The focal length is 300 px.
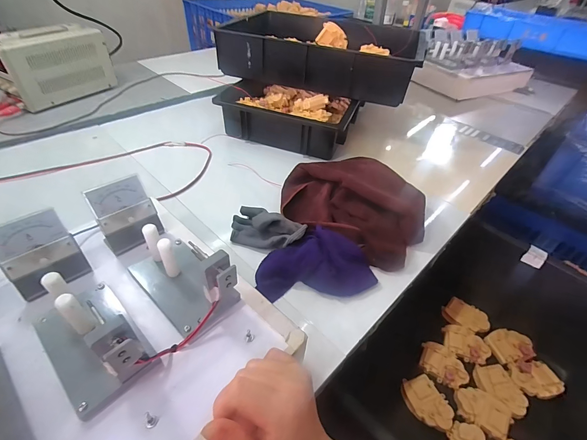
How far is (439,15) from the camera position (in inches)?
66.40

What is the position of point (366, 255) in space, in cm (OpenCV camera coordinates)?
(11.1, 5.5, 45.8)

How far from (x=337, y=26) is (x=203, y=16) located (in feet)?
3.310

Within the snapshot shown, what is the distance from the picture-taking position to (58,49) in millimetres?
744

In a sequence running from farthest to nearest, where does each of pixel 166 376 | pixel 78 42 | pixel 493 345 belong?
pixel 78 42 → pixel 493 345 → pixel 166 376

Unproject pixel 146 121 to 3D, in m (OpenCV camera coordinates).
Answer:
(-0.360, -0.241, 0.731)

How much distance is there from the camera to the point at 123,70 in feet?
2.950

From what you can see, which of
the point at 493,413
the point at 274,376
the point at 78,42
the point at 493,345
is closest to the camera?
the point at 274,376

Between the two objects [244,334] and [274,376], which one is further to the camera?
[244,334]

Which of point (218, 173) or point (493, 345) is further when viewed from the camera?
point (493, 345)

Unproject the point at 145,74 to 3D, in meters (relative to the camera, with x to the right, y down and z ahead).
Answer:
(-0.468, -0.460, 0.948)

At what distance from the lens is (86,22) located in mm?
783

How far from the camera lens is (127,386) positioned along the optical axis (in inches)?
9.89

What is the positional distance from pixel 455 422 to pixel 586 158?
1.016 metres

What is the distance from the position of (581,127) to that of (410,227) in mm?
1357

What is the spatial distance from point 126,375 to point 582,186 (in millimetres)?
1406

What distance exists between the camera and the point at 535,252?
2.082ft

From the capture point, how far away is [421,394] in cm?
59.2

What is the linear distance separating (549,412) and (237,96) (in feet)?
3.206

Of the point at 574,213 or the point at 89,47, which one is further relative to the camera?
the point at 574,213

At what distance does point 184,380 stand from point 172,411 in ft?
0.080

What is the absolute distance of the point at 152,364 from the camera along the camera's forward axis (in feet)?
0.876

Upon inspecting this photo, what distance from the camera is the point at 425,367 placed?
2.096 ft
